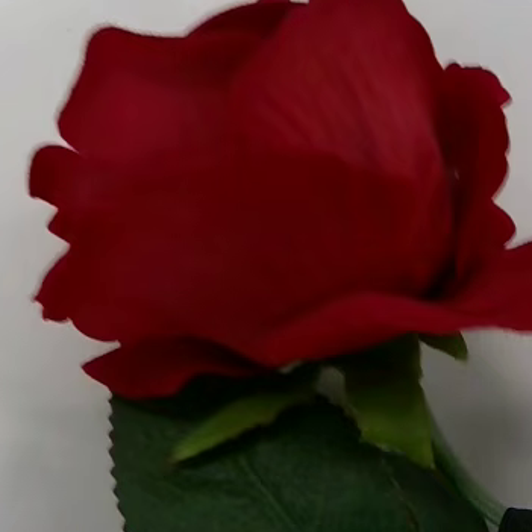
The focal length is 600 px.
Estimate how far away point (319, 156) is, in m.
0.08
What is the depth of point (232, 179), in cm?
7.8
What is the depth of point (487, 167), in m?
0.09
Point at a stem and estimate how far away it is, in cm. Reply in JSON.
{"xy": [447, 461], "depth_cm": 11.7}
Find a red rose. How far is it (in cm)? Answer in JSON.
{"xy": [273, 181], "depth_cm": 7.8}
